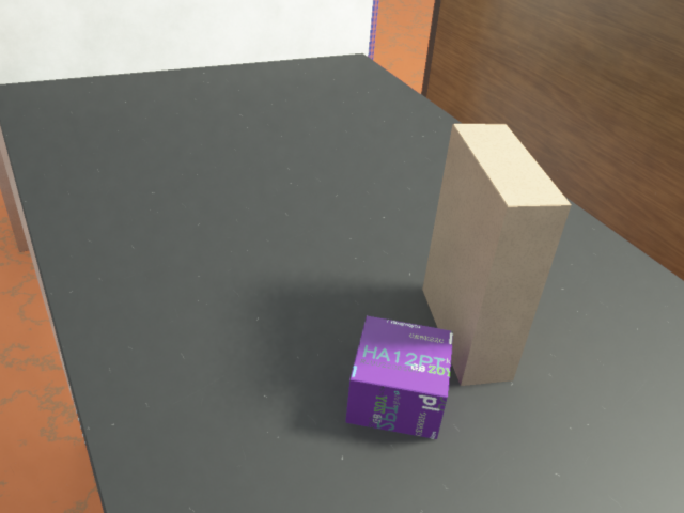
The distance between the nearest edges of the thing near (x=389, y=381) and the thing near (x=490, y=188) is 11 mm.
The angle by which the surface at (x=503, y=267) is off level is 90 deg.
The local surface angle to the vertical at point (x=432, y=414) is 0 deg.
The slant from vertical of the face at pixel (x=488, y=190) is 1 deg.
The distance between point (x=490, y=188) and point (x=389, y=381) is 177 mm.
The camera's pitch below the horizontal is 37 deg.
